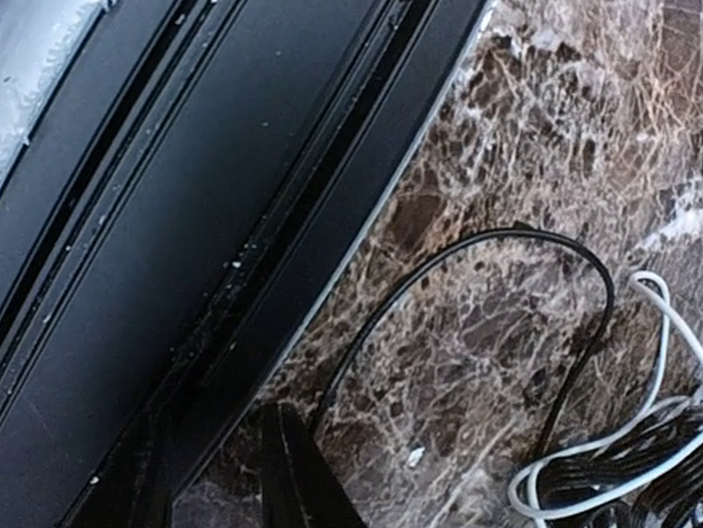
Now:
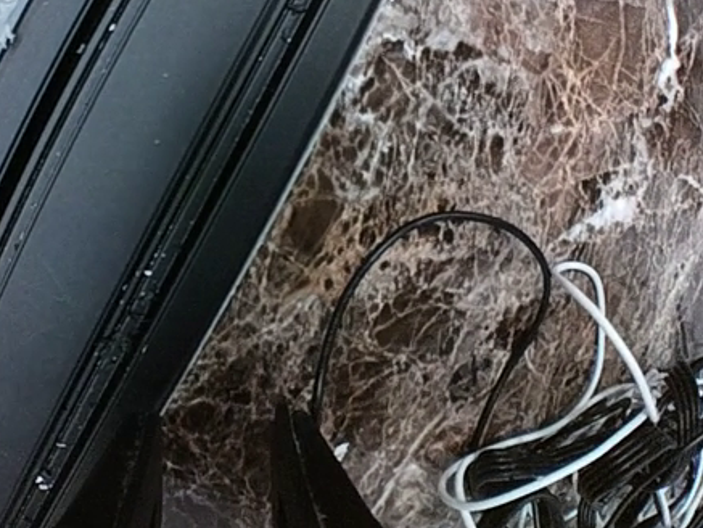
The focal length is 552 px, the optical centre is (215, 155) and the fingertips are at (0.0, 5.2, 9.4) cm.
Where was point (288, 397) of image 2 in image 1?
[372, 399]
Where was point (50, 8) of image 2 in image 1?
out of view
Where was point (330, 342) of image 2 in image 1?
[420, 343]
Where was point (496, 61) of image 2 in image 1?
[593, 65]
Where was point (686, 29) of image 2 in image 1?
out of view
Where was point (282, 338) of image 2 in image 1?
[374, 338]
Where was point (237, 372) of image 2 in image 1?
[325, 373]
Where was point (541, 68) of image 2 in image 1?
[631, 75]
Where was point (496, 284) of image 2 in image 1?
[577, 289]
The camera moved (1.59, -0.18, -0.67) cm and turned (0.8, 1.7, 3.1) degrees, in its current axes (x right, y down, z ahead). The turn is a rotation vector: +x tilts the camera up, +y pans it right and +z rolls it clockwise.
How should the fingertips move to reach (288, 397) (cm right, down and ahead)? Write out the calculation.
Match in image 1: (372, 399)
Lens distortion: too large to triangulate
Depth ≈ 10.7 cm
Right of the camera ≈ 1.5 cm
Down from the camera ≈ 5.0 cm
Offset = (right, down, depth) - fingertips = (1.5, 5.0, 10.7) - (0.0, 5.2, 9.4) = (1.5, -0.2, 1.3) cm
Between the fingers? maybe
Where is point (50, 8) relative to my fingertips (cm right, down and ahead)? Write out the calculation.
Match in image 1: out of view, so can't triangulate
Depth ≈ 9.5 cm
Right of the camera ≈ -3.0 cm
Down from the camera ≈ -2.7 cm
Offset = (right, down, depth) - fingertips = (-3.0, -2.7, 9.5) - (0.0, 5.2, 9.4) = (-3.0, -7.9, 0.1) cm
Between the fingers? no
